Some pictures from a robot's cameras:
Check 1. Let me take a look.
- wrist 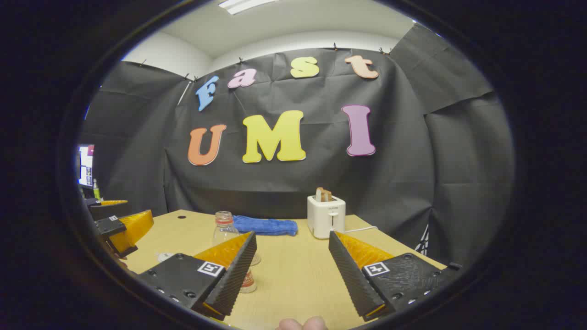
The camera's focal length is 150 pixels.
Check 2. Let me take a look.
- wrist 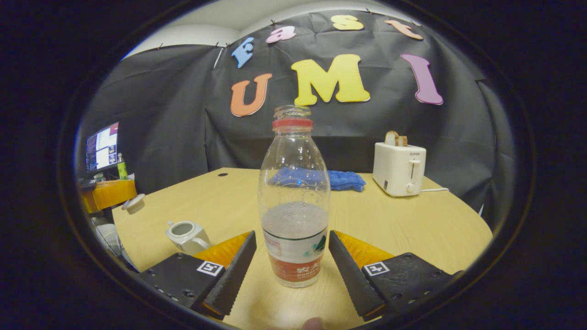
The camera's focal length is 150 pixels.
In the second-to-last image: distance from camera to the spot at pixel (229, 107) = 87.5 centimetres
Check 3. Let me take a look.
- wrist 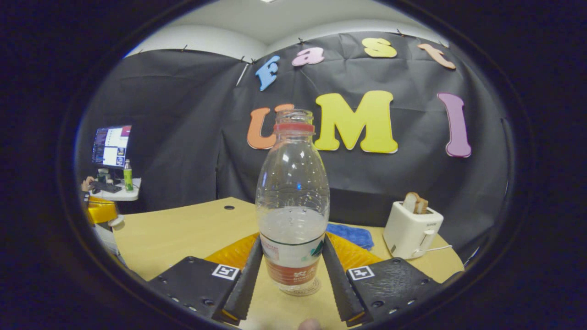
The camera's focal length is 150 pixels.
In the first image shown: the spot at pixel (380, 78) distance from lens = 66.0 centimetres
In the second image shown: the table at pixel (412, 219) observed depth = 23.8 centimetres
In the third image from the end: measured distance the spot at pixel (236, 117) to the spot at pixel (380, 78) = 100.3 centimetres
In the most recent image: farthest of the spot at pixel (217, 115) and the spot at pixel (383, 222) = The spot at pixel (217, 115)
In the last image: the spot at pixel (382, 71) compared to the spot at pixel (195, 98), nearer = The spot at pixel (382, 71)
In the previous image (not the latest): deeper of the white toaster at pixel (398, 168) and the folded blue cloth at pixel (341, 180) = The folded blue cloth
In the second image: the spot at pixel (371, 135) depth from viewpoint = 53.6 centimetres
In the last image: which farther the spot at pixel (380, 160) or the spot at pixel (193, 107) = The spot at pixel (193, 107)
